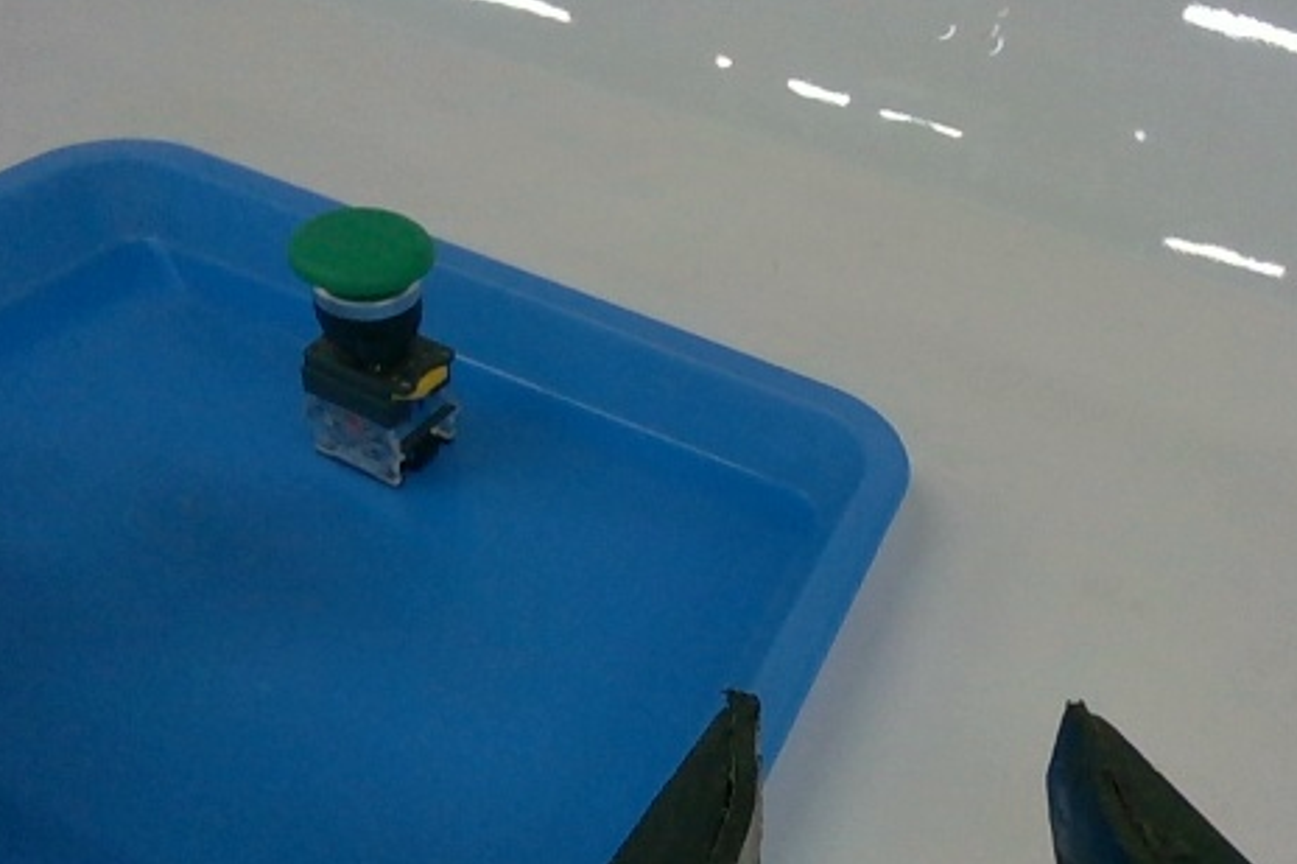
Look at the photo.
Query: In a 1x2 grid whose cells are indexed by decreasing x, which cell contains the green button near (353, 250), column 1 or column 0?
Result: column 1
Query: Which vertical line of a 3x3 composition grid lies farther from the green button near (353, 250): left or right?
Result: right
